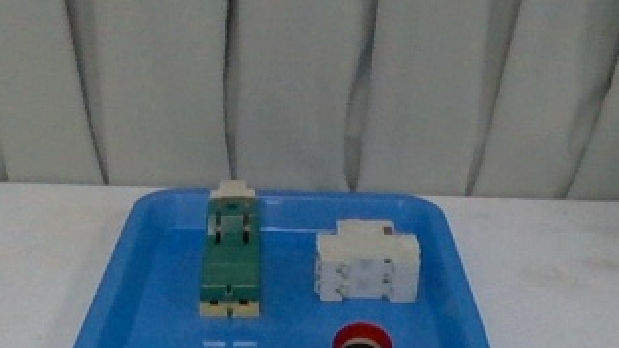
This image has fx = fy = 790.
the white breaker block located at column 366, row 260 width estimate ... 0.075 m
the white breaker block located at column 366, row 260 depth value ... 0.576 m
